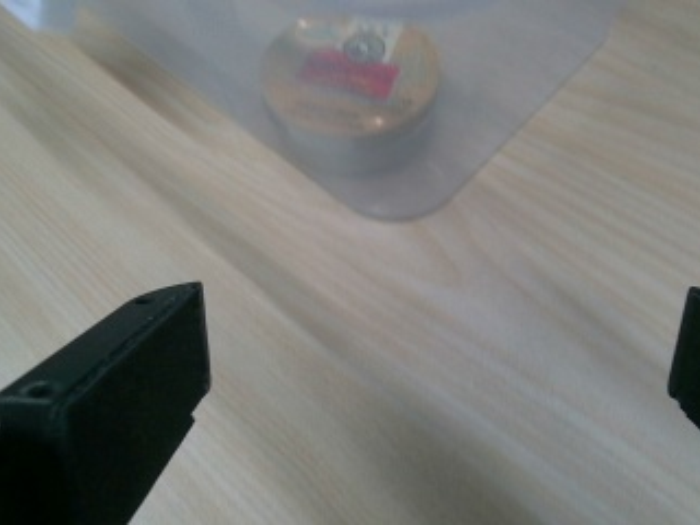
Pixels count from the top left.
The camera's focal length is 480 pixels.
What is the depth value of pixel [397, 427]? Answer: 0.149 metres
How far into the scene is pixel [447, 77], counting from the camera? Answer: 0.214 metres
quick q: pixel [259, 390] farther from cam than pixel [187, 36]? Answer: No
